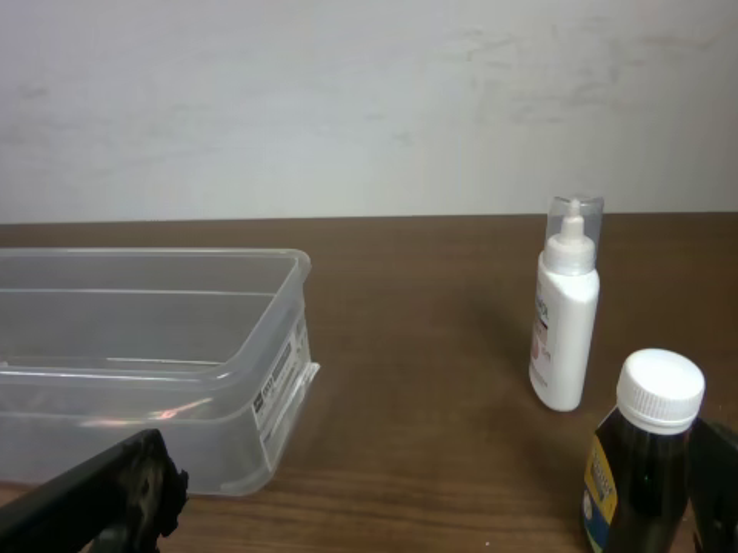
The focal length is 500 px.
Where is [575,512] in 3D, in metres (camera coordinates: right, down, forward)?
(0.110, 0.126, 0.258)

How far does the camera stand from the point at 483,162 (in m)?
0.587

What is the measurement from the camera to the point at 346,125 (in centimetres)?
59.8

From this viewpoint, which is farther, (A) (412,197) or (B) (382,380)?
(A) (412,197)

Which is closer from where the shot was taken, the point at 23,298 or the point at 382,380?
the point at 382,380

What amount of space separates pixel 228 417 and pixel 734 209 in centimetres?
60.1

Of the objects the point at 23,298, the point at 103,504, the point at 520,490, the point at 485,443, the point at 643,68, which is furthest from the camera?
the point at 643,68

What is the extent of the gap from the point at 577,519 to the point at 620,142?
44.0 cm

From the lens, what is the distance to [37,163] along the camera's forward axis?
2.291 feet

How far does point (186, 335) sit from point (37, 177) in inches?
18.62

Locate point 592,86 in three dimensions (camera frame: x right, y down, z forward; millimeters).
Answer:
(243, -207, 522)

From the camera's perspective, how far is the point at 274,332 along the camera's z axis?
28.1 cm

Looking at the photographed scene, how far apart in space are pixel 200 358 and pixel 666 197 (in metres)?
0.533

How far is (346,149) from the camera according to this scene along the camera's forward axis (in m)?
0.613

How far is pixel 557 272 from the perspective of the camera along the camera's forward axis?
0.278 meters

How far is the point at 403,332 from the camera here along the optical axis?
1.361ft

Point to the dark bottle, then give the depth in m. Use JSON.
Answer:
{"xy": [643, 463], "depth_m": 0.188}

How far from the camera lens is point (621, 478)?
19.7 cm
